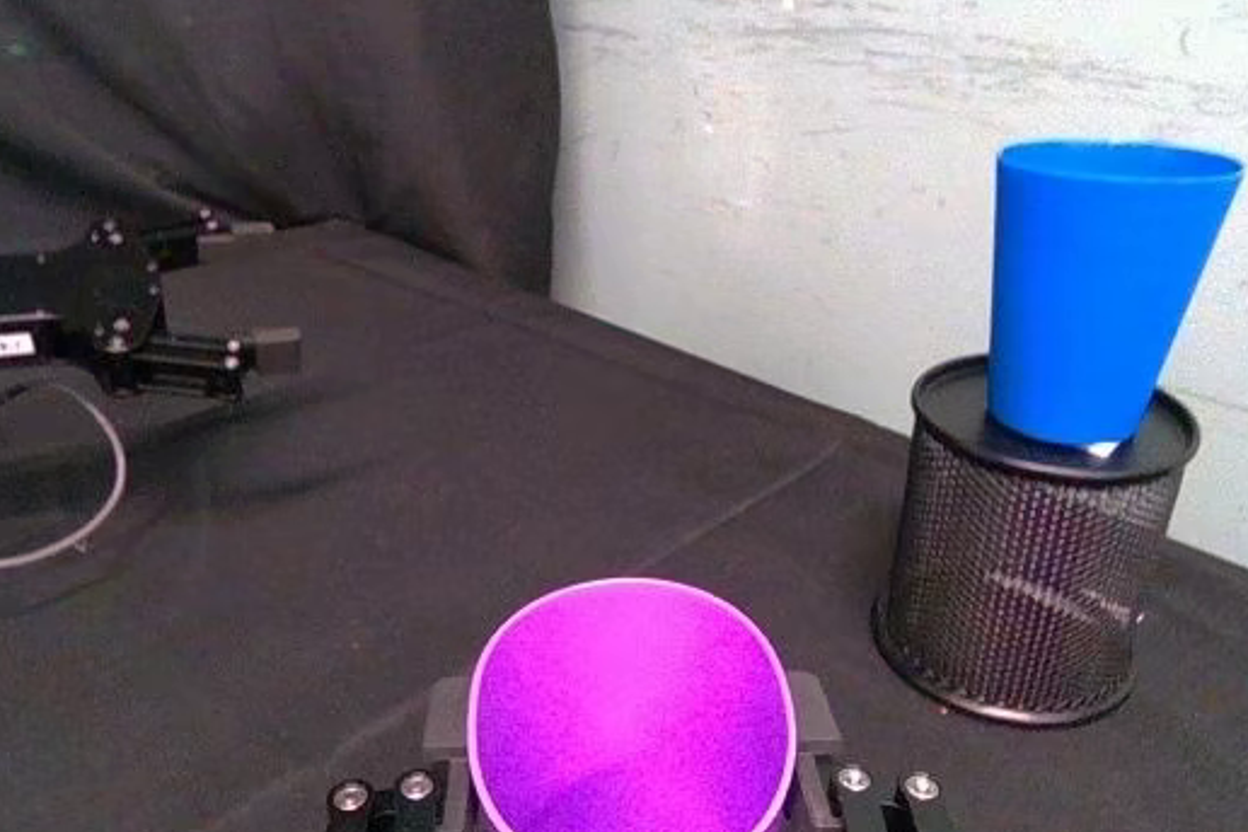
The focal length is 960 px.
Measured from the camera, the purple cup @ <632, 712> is 0.174 metres away.
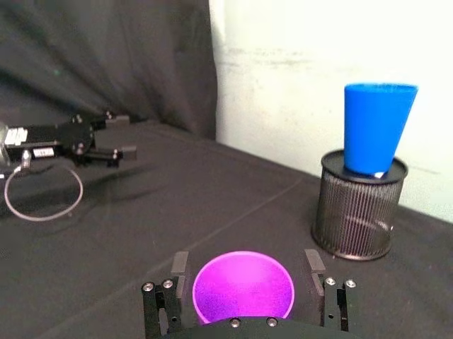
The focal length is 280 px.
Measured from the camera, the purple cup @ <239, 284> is 0.176 metres away.
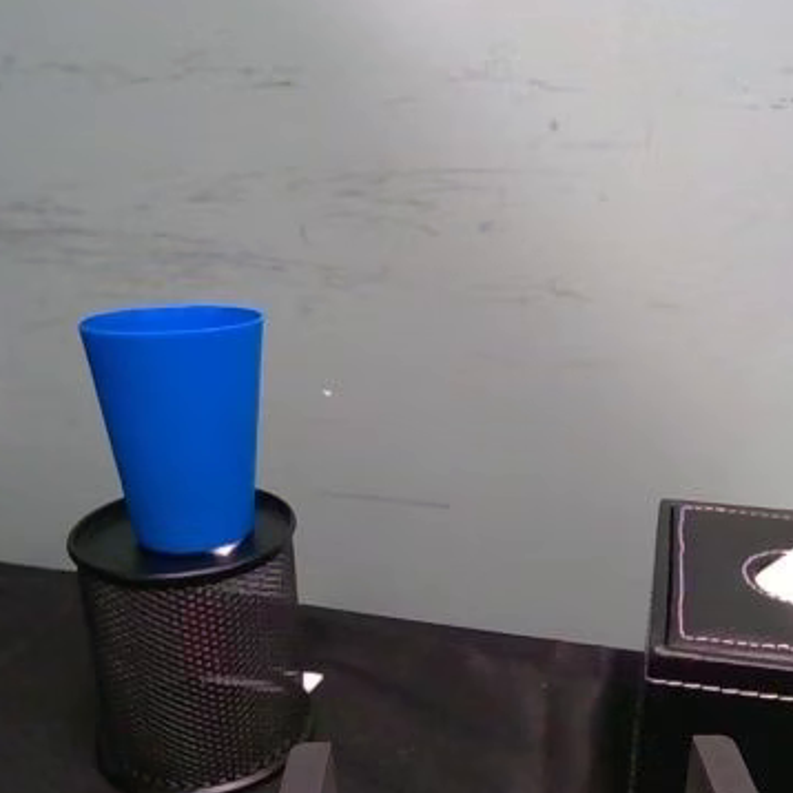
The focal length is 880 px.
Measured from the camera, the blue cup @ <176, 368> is 0.280 metres away.
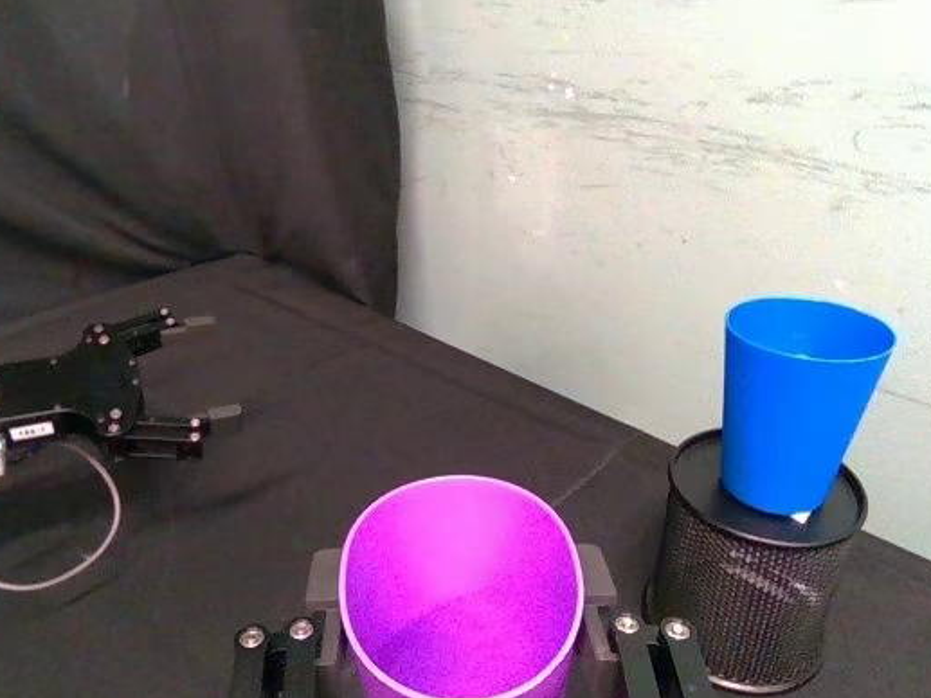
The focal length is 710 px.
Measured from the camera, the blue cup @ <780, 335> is 0.321 metres away.
